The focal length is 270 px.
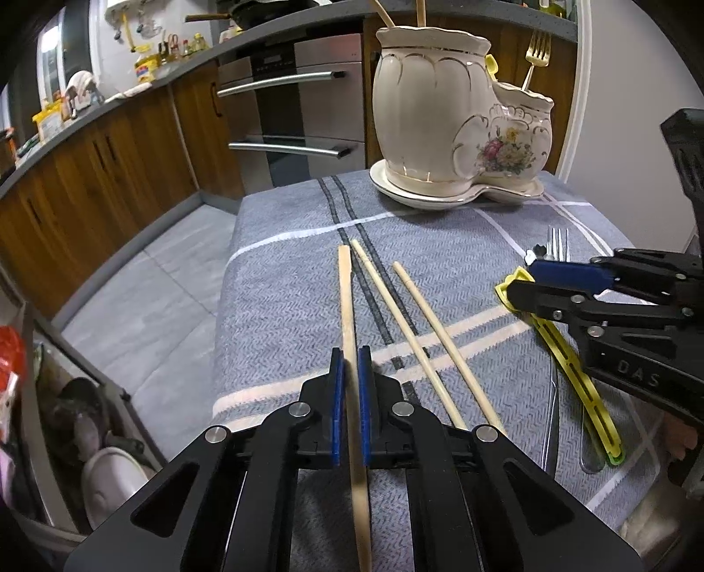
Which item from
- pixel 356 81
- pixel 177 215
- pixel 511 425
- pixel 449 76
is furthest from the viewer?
pixel 177 215

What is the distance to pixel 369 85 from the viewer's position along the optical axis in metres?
0.477

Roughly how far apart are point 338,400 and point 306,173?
80.7 centimetres

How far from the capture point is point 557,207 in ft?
0.767

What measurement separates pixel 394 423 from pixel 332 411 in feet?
0.065

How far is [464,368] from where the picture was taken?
0.122 m

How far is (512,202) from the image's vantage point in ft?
0.773

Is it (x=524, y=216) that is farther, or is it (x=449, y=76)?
(x=524, y=216)

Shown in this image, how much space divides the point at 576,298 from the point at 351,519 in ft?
0.456

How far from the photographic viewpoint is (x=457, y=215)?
0.217 meters

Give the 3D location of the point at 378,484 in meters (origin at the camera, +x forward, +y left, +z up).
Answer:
(0.091, -0.011, -0.080)

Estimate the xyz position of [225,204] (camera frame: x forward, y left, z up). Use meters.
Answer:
(1.197, 0.632, 0.427)

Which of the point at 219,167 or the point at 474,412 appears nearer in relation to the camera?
the point at 474,412

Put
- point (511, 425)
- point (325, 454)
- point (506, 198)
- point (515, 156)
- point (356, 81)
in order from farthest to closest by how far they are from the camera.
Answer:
point (356, 81) → point (506, 198) → point (515, 156) → point (511, 425) → point (325, 454)

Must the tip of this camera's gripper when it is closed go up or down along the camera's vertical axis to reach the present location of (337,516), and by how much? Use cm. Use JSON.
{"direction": "down", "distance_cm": 5.6}

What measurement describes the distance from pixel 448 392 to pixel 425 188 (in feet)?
0.499

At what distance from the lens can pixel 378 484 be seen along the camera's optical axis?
3.57 inches

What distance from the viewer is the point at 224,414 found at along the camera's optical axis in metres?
0.113

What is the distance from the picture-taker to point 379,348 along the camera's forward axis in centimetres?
13.6

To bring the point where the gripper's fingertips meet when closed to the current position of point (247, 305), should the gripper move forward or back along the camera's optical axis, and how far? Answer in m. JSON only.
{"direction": "forward", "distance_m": 0.028}

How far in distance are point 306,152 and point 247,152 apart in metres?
0.349

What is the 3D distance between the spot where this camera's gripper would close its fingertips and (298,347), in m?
0.029

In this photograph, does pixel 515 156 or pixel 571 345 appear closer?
pixel 571 345

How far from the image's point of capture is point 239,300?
0.161m

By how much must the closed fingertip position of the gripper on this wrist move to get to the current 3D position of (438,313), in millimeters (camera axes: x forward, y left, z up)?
(19, -50, 22)

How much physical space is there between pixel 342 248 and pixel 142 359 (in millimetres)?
876

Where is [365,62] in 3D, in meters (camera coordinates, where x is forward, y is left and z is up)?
(0.437, -0.029, 0.500)
